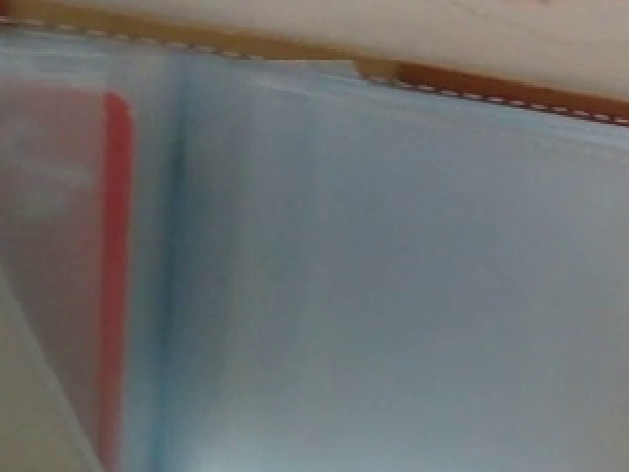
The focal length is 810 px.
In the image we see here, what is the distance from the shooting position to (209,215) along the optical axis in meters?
0.10

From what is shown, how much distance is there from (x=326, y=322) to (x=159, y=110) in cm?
3.1

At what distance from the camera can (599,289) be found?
8.8 centimetres

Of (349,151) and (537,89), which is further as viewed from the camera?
(537,89)

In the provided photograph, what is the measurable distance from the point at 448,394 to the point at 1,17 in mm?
66

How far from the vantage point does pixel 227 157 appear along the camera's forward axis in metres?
0.10

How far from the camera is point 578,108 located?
0.11 metres

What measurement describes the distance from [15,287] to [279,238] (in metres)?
0.03

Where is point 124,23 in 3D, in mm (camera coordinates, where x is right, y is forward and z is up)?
(-22, 99, 25)

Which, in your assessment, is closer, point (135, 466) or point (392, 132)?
point (392, 132)

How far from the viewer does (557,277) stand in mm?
89

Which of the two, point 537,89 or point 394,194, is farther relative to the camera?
point 537,89

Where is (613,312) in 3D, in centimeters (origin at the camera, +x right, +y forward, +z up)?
(3.4, 8.9, -0.9)

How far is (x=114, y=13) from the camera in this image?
99 millimetres

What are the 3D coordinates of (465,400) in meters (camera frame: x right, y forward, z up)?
(0.018, 0.096, -0.020)

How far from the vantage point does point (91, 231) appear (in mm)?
96

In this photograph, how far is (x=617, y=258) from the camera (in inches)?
3.41

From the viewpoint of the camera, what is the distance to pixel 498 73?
110mm

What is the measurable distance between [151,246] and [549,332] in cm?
4.8

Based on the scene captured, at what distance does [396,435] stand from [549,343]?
0.02m
